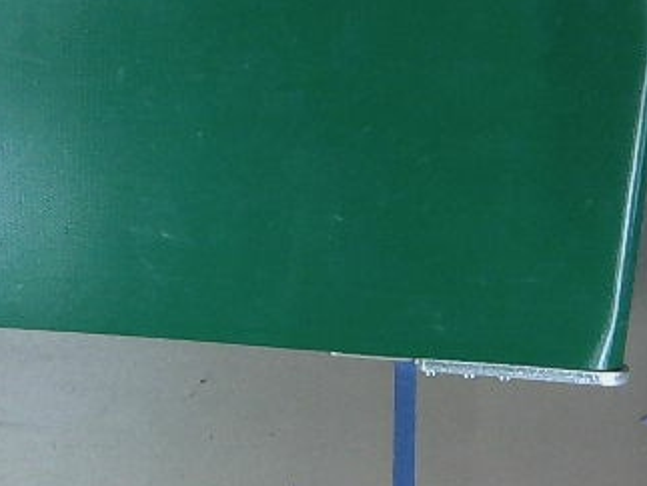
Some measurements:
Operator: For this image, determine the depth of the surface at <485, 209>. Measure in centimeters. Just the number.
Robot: 34.3
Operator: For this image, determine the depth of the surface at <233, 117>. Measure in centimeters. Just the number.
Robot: 33.7
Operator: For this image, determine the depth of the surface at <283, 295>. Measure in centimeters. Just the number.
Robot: 34.9
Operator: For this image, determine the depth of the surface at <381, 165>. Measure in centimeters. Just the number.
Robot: 34.0
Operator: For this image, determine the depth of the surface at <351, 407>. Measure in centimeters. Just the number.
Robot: 43.2
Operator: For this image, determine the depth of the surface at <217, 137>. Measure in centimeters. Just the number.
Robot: 33.8
